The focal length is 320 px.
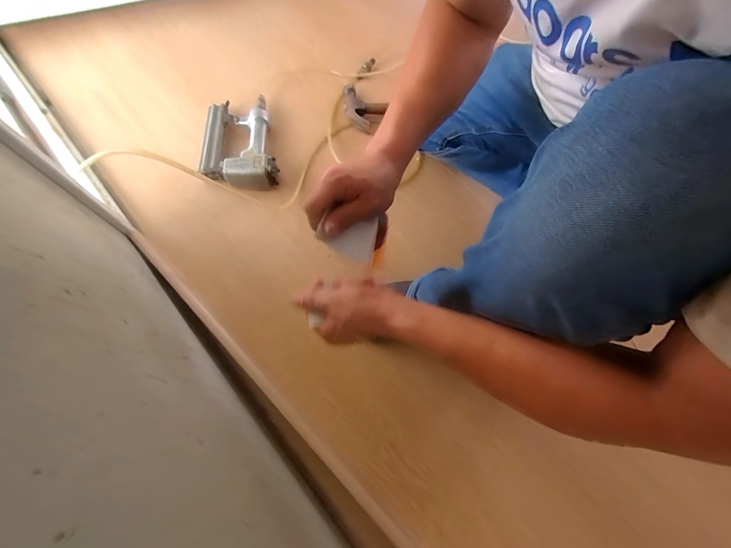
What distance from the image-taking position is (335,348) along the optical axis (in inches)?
25.29

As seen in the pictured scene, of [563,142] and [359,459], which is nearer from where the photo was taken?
[563,142]

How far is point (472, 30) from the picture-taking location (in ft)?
1.330

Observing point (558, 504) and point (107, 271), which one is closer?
point (107, 271)

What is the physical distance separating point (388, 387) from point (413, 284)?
214mm

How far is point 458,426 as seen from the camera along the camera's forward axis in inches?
23.38

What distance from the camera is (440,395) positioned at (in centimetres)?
61.2

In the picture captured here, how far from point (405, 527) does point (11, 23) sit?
188.6 centimetres

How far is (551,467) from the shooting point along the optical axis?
56.4 cm

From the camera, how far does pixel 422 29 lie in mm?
409

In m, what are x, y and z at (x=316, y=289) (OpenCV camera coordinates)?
(-0.061, 0.019, 0.400)

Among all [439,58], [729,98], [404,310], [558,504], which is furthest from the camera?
[558,504]

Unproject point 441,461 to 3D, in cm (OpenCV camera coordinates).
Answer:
(13.5, 33.2, 56.9)

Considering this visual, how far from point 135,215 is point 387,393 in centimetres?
66.3

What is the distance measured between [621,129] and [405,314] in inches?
9.34

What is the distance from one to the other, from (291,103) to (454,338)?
891mm

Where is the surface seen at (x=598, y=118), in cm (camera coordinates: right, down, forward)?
(11.7, -7.8, 16.2)

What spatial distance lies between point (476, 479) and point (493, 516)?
2.17 inches

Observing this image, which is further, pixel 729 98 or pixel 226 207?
pixel 226 207

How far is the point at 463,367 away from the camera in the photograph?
313mm

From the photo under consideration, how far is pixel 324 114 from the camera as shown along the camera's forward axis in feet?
3.315

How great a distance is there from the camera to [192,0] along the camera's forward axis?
1.173 metres

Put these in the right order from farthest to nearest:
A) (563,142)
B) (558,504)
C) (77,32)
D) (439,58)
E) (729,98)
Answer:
(77,32), (558,504), (439,58), (563,142), (729,98)
